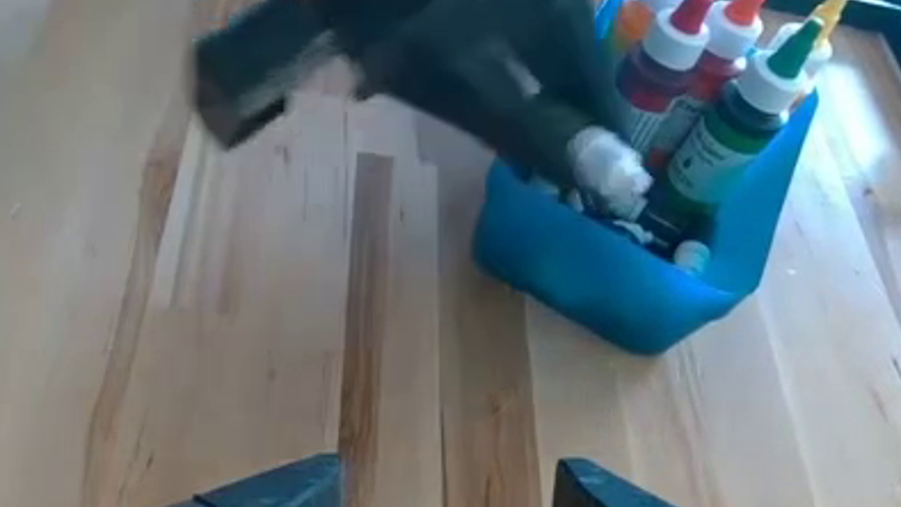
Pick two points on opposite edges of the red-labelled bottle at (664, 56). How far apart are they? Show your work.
Actual span ~ 2.7 cm
Opposite edges: (640, 41), (689, 72)
Apparent span = sqrt((689 - 640)**2 + (72 - 41)**2) = 58 px
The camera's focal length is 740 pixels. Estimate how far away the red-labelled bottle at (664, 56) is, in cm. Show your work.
Depth = focal length * actual span / apparent span = 740 * 2.7 / 58 = 34.4 cm
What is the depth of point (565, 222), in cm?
31.8
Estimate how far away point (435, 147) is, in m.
0.411
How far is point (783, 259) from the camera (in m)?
0.424
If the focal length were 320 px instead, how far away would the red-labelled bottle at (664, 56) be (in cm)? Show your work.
Depth = focal length * actual span / apparent span = 320 * 2.7 / 58 = 14.9 cm
